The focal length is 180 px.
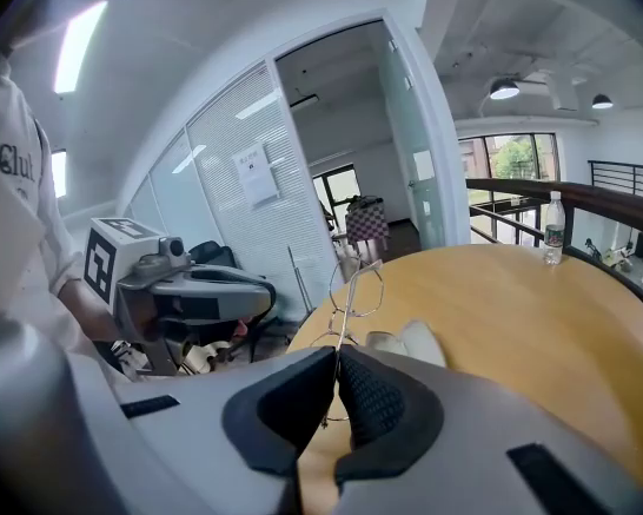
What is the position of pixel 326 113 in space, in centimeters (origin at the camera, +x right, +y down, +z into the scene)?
(4.5, -317.0, 331.9)

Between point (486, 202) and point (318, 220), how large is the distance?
4745 mm

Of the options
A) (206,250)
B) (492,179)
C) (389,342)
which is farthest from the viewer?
(206,250)

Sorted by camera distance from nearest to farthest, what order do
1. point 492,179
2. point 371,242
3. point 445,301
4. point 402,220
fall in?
point 445,301
point 492,179
point 371,242
point 402,220

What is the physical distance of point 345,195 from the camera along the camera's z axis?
429.0 cm

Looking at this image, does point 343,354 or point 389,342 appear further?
point 389,342

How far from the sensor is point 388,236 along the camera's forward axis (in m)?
2.725

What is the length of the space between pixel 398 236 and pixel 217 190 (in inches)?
116.55

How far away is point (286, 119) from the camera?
44.26 inches

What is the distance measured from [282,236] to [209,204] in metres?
0.886

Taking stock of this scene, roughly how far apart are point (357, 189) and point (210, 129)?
3.436 metres

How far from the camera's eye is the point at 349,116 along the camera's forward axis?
10.593ft

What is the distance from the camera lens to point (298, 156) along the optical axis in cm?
121.1

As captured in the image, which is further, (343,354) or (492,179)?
(492,179)

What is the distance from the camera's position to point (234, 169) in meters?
1.404

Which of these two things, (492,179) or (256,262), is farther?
(256,262)

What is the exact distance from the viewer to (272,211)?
1.454m

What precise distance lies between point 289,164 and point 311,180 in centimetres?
21.7

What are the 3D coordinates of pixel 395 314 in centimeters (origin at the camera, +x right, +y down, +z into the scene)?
(20.1, 15.7, 45.2)

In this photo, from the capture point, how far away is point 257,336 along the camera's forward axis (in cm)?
164.1

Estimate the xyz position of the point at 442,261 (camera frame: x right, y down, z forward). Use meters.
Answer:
(0.468, 0.014, 0.602)

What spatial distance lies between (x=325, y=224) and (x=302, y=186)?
0.338m

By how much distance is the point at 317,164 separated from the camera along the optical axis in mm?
3961
